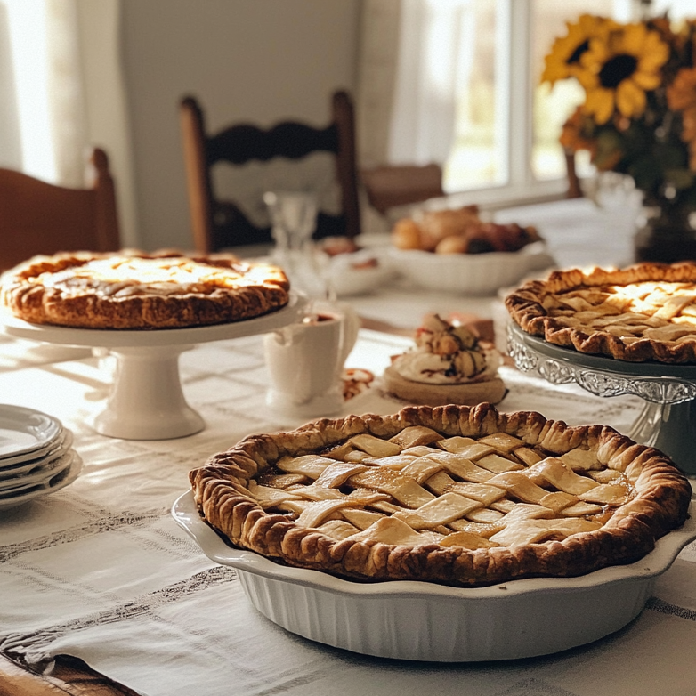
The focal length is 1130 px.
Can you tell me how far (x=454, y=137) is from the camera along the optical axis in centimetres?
406

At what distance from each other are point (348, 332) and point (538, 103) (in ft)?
12.2

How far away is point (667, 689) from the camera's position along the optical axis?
0.69 m

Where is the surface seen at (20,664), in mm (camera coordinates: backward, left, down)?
(-755, 214, 207)

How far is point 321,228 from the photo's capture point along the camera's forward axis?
2656 millimetres

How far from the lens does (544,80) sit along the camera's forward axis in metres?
1.85

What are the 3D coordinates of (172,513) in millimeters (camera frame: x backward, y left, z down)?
(-769, 118, 111)

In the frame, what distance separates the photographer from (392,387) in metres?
1.29

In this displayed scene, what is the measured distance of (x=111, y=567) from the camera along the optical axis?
89 cm

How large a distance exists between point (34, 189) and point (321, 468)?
142cm

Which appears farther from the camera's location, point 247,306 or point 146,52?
point 146,52

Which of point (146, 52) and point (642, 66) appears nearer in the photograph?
point (642, 66)

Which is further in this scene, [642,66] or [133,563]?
[642,66]

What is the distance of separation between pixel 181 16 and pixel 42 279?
2.23 metres

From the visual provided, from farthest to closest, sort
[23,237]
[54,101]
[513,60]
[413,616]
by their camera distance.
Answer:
[513,60], [54,101], [23,237], [413,616]

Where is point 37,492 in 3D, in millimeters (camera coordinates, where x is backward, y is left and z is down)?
(-996, 269, 125)

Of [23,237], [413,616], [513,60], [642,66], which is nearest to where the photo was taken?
[413,616]

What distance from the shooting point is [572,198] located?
3555 millimetres

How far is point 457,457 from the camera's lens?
0.89 m

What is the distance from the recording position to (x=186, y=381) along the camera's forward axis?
1.44 m

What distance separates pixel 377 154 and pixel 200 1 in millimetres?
767

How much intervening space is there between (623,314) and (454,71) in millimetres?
2977

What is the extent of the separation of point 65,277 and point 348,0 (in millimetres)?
2720
